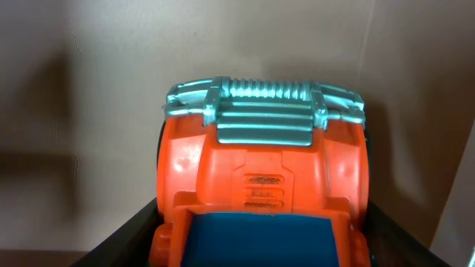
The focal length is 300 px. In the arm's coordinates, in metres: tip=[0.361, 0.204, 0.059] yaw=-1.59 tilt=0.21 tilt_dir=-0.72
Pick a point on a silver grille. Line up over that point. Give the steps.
Silver grille: at (265, 122)
Where the gripper would land: (251, 131)
Error right in the picture ≈ -0.002 m
Error up in the picture ≈ 0.034 m
Picture right, in the arm's axes = (cos(yaw), sin(yaw)) = (cos(-1.59), sin(-1.59)) = (-0.019, -1.000)
Picture up, in the arm's axes = (-sin(yaw), cos(yaw)) = (1.000, -0.019)
Move = error right × picture right + error up × picture up = -0.002 × (-0.019, -1.000) + 0.034 × (1.000, -0.019) = (0.034, 0.001) m
Target = tip + move = (0.361, 0.204) + (0.034, 0.001) = (0.395, 0.205) m
Distance to move = √(0.034² + 0.001²) = 0.034 m
Lined up before the move (within 0.02 m)? 0.034 ≥ 0.02, so no
